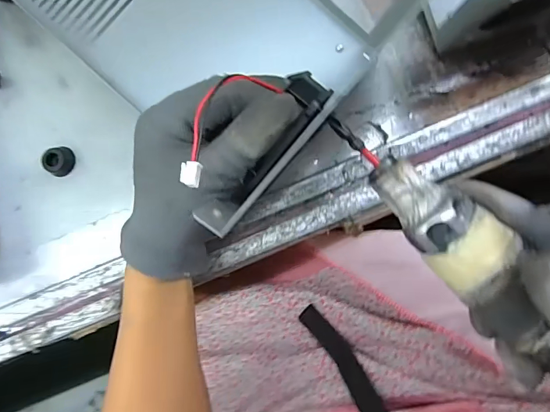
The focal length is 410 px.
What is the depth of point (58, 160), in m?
0.328
